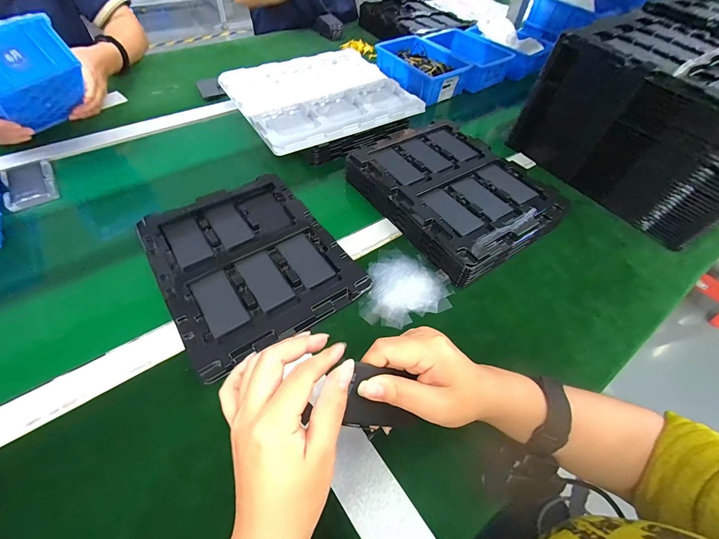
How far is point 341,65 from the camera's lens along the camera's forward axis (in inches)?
27.81

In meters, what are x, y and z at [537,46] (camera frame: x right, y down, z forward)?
(0.428, -0.538, 0.762)

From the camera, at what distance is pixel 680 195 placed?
45.1 cm

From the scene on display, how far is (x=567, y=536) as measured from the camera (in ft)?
0.78

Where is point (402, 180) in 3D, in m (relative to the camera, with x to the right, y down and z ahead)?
(0.064, -0.134, 0.474)

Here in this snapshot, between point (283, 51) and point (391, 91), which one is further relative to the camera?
point (283, 51)

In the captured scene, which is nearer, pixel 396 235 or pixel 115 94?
pixel 396 235

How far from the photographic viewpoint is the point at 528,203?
0.45 meters

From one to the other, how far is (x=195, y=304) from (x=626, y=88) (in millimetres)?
653

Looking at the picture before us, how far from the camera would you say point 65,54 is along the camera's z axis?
0.45 meters

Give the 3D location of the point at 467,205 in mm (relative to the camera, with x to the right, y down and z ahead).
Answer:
(152, -91, 448)

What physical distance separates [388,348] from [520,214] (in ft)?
1.05

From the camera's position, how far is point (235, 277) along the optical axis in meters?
0.40

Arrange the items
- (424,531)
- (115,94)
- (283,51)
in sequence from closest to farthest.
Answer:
(424,531)
(115,94)
(283,51)

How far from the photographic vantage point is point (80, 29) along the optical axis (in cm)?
72.2

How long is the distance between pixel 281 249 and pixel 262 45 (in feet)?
2.11

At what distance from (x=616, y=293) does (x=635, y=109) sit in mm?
265

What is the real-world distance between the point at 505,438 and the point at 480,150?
17.09 inches

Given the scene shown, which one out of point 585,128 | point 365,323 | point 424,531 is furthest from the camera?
point 585,128

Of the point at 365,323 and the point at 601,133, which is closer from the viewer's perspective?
the point at 365,323

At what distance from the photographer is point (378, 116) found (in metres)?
0.59

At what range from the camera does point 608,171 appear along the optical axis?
528 mm

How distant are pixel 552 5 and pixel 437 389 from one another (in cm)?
102.8
